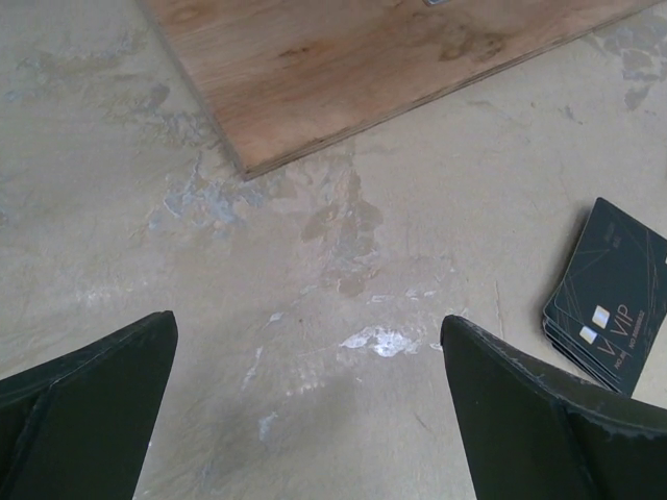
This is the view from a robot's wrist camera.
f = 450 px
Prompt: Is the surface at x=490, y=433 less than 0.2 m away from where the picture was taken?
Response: yes

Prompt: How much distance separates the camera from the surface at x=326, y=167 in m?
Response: I'd estimate 0.261 m.

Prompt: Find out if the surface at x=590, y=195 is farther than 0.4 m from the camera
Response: no

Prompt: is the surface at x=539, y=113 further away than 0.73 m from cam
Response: no

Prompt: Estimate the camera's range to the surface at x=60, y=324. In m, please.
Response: I'd say 0.205 m.

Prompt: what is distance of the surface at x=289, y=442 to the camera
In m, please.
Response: I'd estimate 0.206 m.

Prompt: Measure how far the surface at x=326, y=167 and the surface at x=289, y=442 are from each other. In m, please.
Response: approx 0.149 m

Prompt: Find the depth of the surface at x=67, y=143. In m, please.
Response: The depth is 0.236 m.

